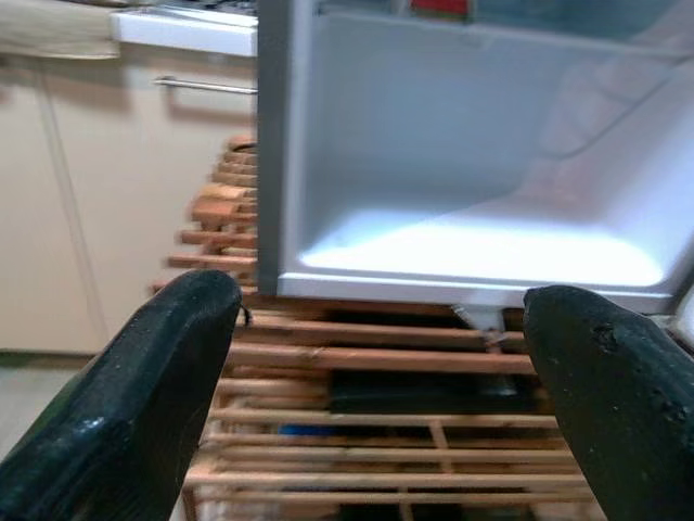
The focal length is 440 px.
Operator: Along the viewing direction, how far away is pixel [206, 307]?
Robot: 8.0 cm
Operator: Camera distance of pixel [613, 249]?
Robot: 45.0 cm
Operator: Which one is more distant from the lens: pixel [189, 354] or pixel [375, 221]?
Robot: Pixel [375, 221]
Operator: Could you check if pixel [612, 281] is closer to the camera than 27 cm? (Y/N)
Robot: N
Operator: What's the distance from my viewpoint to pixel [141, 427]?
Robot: 5.8 cm
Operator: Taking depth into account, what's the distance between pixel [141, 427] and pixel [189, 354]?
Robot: 1.5 cm
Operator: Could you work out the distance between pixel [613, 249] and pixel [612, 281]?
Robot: 5.9 cm
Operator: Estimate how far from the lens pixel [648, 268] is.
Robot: 41.7 cm
